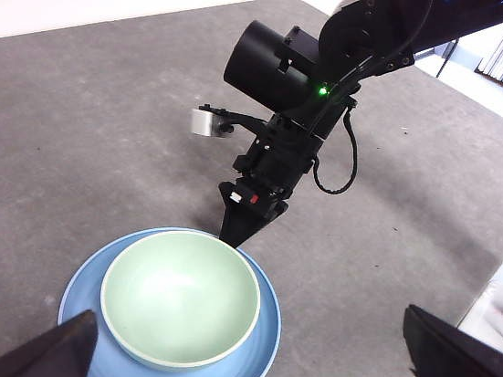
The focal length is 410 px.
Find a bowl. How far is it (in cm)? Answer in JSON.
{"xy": [179, 296], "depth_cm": 39.3}
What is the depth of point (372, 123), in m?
0.745
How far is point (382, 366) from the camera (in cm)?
41.8
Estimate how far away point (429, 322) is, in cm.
10.7
